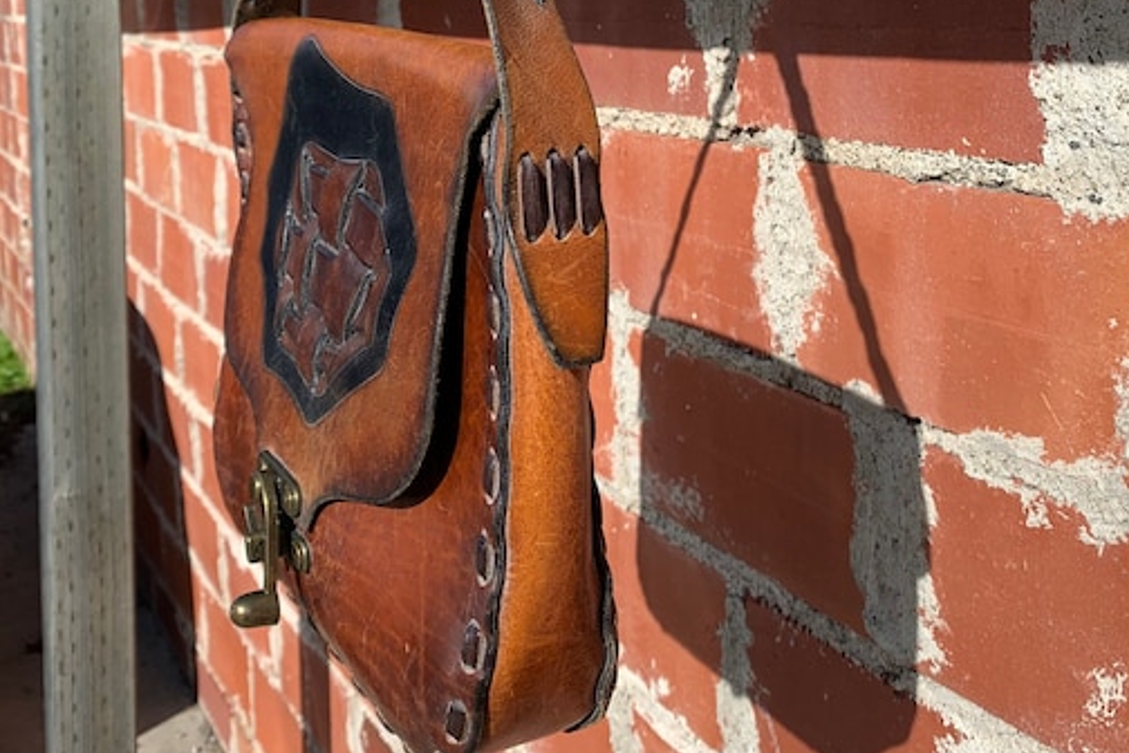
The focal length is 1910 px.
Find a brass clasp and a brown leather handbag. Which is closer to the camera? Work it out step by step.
Brass clasp: pixel (269, 541), depth ≈ 89.2 cm
Brown leather handbag: pixel (417, 240), depth ≈ 76.6 cm
Compare the depths: 76.6 < 89.2
Answer: brown leather handbag
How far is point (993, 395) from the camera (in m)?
0.92
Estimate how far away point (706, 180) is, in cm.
111.5
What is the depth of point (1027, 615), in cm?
91.0
